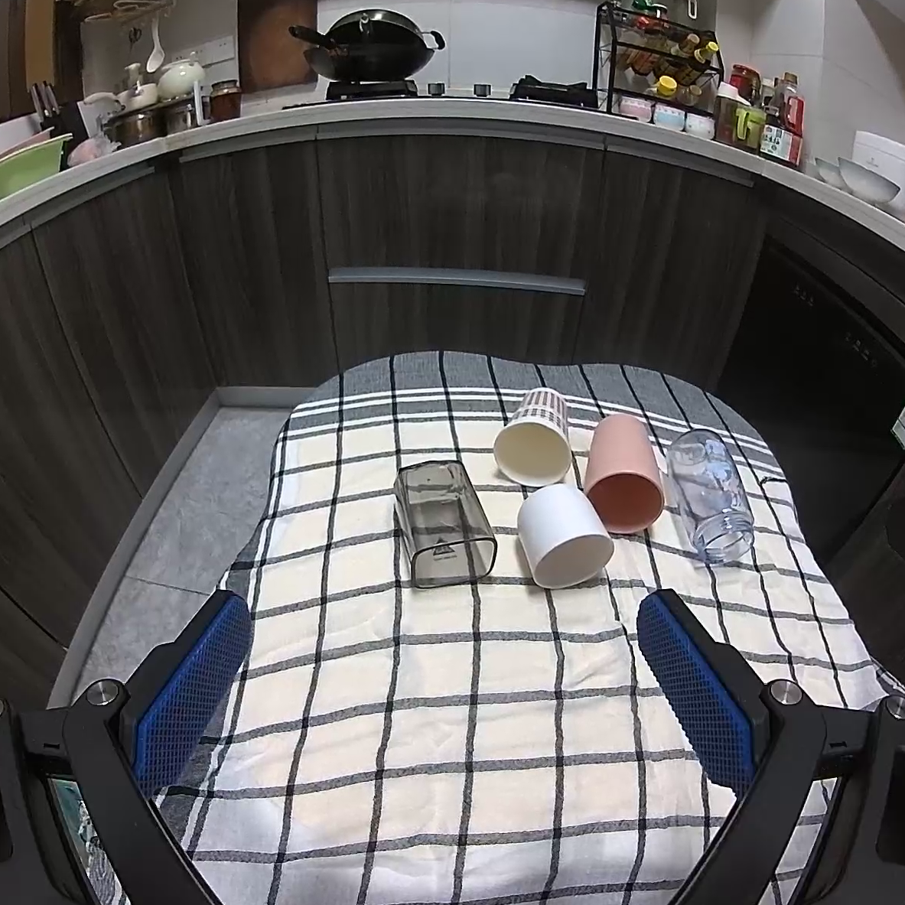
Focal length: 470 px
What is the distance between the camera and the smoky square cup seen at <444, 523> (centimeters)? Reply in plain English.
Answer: The camera is separated from the smoky square cup seen at <444, 523> by 35.0 cm.
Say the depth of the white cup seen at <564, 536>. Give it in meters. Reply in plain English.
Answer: Along the camera's viewing axis, the white cup seen at <564, 536> is 0.330 m out.
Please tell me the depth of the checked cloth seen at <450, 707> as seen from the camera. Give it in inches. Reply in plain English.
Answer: The camera sees the checked cloth seen at <450, 707> at a depth of 11.6 in.
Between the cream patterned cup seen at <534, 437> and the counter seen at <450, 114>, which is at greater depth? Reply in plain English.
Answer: Depth comparison of the cream patterned cup seen at <534, 437> and the counter seen at <450, 114>: the farther is the counter.
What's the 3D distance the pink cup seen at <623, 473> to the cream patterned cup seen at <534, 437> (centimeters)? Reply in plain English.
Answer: The direct distance between the pink cup seen at <623, 473> and the cream patterned cup seen at <534, 437> works out to 9.2 cm.
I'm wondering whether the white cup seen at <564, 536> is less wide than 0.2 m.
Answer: Yes.
